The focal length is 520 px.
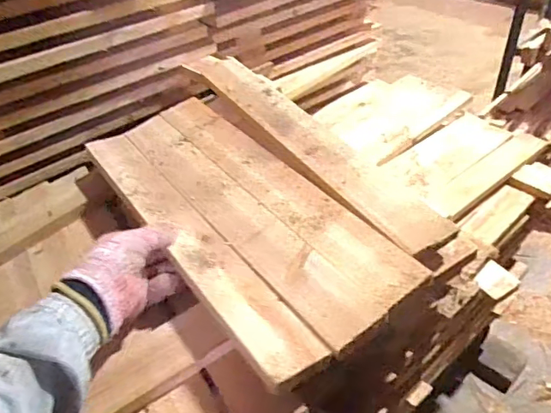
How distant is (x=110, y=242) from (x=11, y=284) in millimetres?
214

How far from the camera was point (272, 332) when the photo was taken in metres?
0.469

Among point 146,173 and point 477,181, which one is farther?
point 477,181

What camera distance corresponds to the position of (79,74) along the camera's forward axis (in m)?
0.791

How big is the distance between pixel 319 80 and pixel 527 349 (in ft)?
3.254

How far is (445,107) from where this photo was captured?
1.171 metres

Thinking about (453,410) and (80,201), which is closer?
(80,201)

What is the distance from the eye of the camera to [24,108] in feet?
2.480

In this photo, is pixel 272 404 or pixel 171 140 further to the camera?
pixel 171 140

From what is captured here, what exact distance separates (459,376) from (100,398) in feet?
3.816

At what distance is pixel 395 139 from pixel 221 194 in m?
0.584

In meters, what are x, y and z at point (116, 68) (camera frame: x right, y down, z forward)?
(-0.256, -0.222, 0.827)

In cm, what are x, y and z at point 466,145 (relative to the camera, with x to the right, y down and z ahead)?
(40.6, -13.0, 110.7)

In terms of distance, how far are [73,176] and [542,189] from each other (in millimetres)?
870

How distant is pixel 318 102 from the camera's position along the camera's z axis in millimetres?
1198

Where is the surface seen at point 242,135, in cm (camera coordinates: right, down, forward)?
(-4.4, -9.6, 70.1)

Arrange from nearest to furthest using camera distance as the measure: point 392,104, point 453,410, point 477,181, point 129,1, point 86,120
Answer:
1. point 129,1
2. point 86,120
3. point 477,181
4. point 392,104
5. point 453,410

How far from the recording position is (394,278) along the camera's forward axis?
0.500m

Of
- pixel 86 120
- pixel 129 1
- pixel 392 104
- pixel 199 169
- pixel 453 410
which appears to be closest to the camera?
pixel 199 169

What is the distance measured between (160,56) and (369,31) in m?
0.572

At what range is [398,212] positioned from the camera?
1.828ft

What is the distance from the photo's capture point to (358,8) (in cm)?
115.0

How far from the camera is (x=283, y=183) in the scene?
62.9 cm
